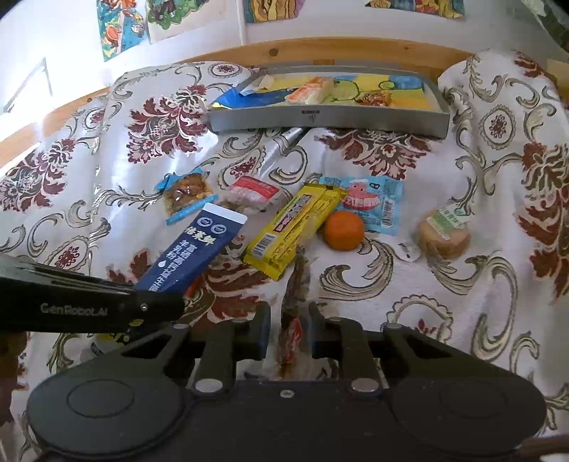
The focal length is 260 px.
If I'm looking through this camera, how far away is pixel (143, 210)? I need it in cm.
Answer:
30.0 cm
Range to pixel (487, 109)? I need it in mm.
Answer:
265 mm
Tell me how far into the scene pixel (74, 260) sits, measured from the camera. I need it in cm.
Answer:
24.0 cm
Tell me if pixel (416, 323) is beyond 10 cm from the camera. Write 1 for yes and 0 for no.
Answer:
1
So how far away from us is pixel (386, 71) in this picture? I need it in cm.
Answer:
42.7 cm
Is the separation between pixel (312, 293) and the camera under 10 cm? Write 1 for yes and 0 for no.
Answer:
0
